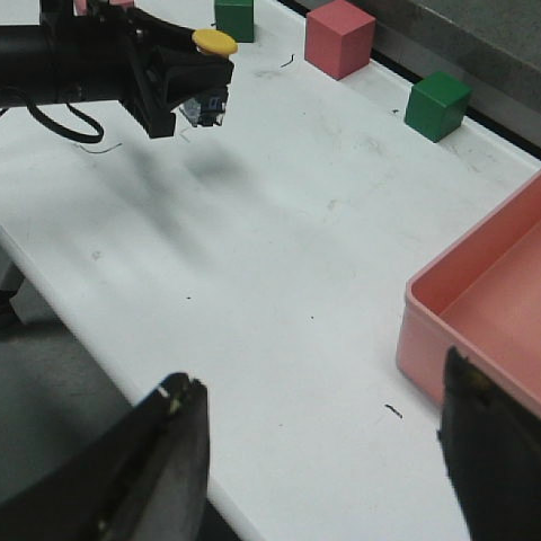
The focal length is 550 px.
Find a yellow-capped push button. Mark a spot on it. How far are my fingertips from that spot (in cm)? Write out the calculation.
Where the fingertips would meet: at (325, 409), depth ≈ 11.7 cm
Yellow-capped push button: at (213, 42), depth ≈ 46.9 cm
Ahead = object depth - fingertip depth = 46.9 - 11.7 = 35.2 cm
Right of the fingertips ≈ -8.5 cm
Down from the fingertips ≈ -21.3 cm
Total distance = √(ahead² + right² + down²) = √(35.2² + (-8.5)² + (-21.3)²) = 42.0 cm
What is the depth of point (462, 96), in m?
0.598
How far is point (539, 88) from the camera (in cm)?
56.7
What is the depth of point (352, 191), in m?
0.571
